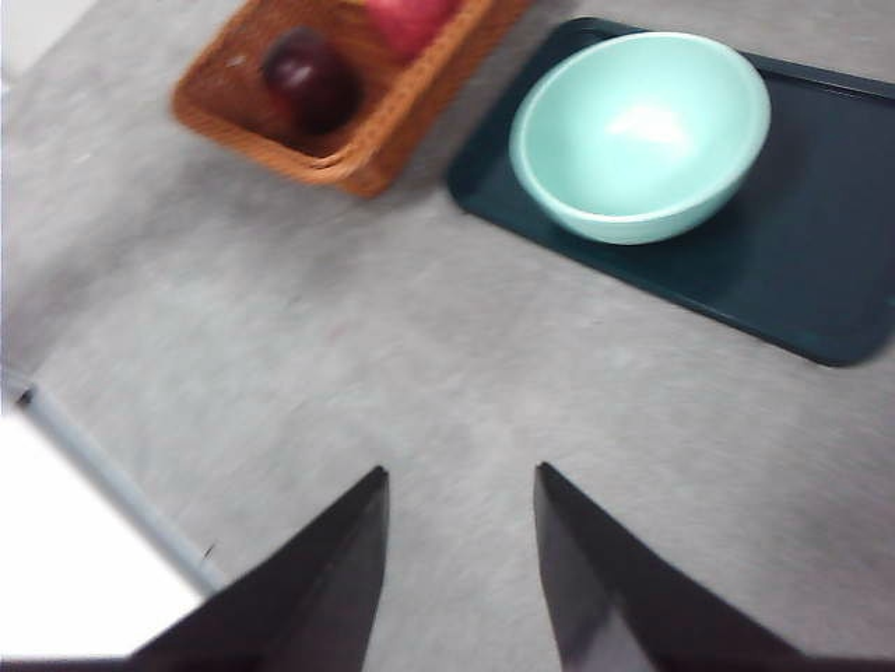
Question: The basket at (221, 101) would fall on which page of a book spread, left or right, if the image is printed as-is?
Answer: left

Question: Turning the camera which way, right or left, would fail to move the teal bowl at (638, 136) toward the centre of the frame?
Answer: left

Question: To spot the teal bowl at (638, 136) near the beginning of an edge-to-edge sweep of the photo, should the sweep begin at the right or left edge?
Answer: right

